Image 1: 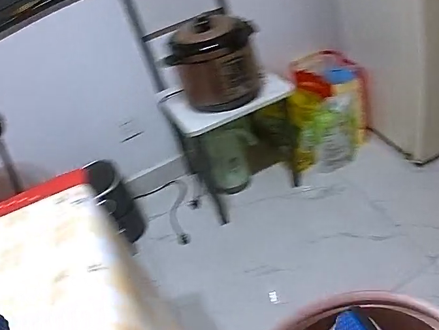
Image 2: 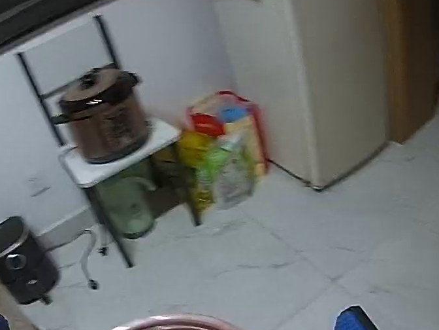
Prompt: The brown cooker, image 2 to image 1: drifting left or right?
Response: right

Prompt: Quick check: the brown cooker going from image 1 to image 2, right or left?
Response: left

